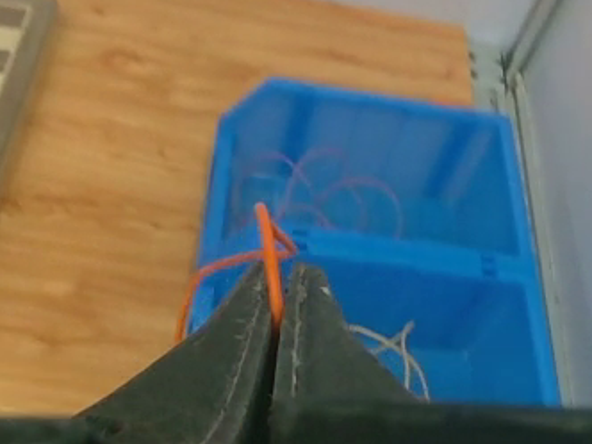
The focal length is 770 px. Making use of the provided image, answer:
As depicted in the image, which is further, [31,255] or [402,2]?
[402,2]

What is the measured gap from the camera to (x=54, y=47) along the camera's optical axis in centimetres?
73.6

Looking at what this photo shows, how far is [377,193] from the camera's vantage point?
69.4 cm

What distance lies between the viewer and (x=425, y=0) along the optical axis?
846 millimetres

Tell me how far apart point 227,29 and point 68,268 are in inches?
12.72

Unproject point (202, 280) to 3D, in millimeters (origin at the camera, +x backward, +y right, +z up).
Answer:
(-557, -67, -42)

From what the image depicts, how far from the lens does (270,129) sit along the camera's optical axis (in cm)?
64.1

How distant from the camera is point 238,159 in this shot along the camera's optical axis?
66.0 cm

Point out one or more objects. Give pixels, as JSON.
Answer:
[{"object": "orange cable", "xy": [271, 241]}]

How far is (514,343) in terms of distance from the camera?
53.9 centimetres

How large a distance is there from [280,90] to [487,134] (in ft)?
0.58

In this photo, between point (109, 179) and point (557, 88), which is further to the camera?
point (557, 88)

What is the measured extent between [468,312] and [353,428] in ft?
1.82

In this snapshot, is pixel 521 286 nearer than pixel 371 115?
Yes

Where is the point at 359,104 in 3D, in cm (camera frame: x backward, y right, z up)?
(-61.4, 5.1, 9.5)

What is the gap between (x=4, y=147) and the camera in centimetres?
63.1

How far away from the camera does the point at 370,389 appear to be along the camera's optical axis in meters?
0.08

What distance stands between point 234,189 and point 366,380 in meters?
0.57
